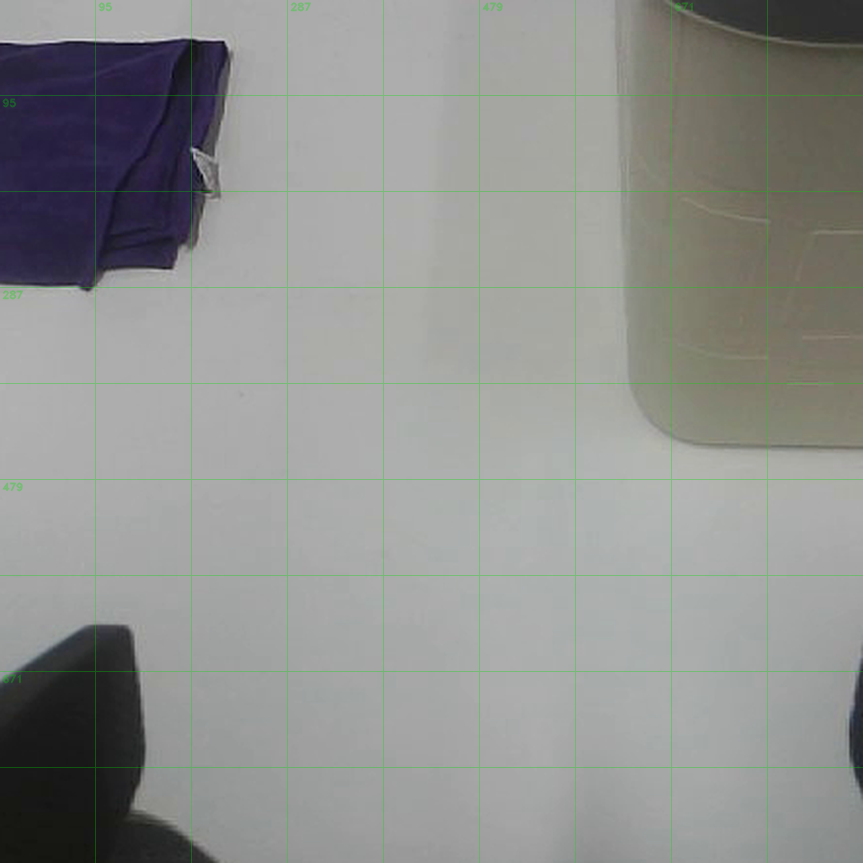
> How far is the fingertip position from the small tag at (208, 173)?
41.7 centimeters.
